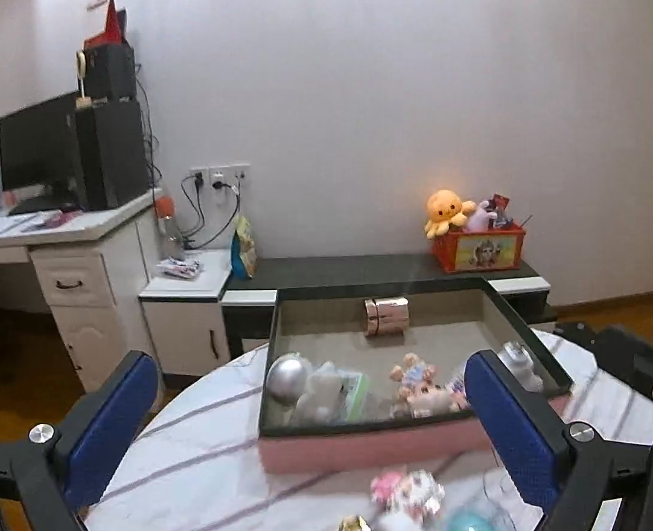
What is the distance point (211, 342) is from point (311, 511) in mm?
1024

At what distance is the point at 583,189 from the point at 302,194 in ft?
4.135

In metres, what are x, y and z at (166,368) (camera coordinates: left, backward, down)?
(0.583, -1.243, 0.384)

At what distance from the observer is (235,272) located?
129.2cm

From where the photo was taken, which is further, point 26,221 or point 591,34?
point 591,34

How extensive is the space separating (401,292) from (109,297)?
88.2 cm

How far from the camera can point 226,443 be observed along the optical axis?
0.962 ft

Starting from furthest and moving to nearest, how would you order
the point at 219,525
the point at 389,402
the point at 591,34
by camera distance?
the point at 591,34 > the point at 389,402 > the point at 219,525

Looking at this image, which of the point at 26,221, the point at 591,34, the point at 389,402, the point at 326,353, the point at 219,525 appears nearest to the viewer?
the point at 219,525

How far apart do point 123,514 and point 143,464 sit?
0.056m

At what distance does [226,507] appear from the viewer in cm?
23.1

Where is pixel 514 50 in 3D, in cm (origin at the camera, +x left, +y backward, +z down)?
(-75.5, -114.8, -82.8)

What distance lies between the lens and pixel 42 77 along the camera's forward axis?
3.705 feet

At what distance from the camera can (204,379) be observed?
375 millimetres

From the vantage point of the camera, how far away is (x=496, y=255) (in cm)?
125.8

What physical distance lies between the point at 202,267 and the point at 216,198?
27.7 cm

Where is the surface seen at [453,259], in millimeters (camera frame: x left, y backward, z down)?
(-449, -1262, -18)

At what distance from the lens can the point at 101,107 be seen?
3.066 ft

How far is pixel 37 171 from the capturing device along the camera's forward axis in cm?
114.1

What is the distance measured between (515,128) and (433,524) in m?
1.447

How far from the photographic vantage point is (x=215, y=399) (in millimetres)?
343

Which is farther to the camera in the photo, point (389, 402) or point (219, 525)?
point (389, 402)

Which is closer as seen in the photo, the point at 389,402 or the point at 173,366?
the point at 389,402
